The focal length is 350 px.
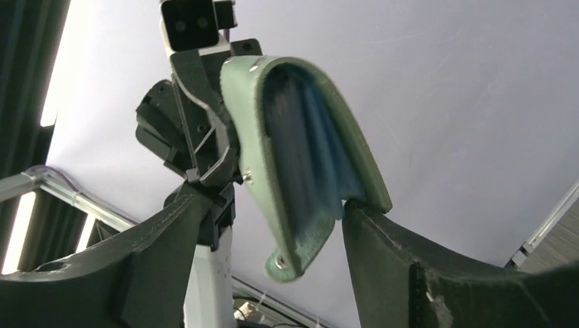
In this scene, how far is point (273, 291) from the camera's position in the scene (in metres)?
0.766

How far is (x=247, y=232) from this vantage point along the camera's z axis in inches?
29.25

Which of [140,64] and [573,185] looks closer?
[573,185]

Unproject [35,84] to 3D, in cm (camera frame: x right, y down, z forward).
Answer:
(-156.3, -48.9, 205.0)

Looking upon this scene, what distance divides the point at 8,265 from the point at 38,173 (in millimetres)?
2578

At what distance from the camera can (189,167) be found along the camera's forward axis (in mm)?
350

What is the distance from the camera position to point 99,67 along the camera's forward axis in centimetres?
69.5

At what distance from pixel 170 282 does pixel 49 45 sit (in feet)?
8.202

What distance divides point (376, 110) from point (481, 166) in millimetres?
213

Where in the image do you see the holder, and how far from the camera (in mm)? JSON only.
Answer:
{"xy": [261, 126], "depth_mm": 106}

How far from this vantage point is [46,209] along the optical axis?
109.62 inches

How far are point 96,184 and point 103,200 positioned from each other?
39 millimetres

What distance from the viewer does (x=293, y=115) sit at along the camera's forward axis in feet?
0.377

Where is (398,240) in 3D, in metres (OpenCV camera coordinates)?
(0.030, 0.021, 0.095)

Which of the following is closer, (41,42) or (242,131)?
(242,131)

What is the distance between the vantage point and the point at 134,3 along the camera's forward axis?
2.121 feet

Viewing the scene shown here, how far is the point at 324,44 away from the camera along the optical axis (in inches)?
24.45

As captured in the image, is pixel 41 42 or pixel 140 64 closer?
pixel 140 64
